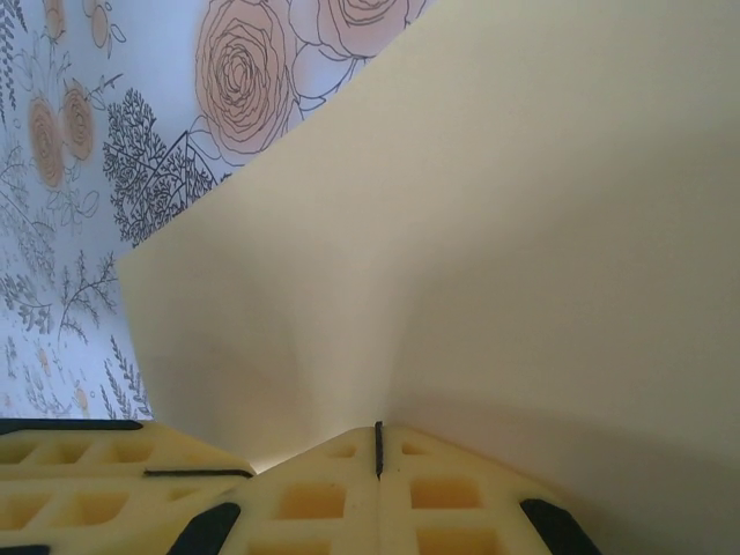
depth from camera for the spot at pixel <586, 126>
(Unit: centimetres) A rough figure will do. 6 cm
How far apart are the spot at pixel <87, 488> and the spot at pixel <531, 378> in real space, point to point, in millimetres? 83 mm
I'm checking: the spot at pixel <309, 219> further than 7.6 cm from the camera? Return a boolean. True
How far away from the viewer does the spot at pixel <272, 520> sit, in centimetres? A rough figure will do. 6 cm
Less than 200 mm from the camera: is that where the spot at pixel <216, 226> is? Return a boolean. True
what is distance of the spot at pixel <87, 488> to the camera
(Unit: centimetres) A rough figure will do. 8 cm
